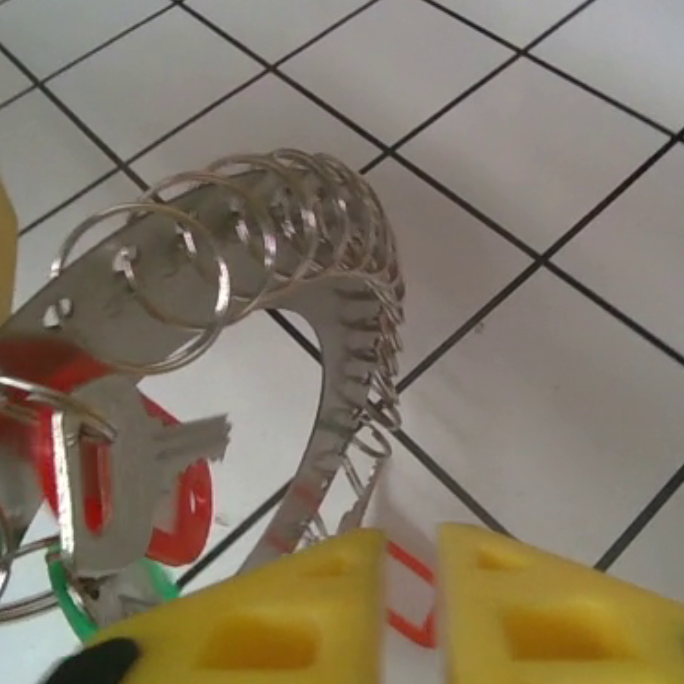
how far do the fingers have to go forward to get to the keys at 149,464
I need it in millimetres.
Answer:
Estimated 17 mm.
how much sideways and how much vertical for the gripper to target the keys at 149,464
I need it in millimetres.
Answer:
Needs 39 mm left and 2 mm up to point at the keys at 149,464.
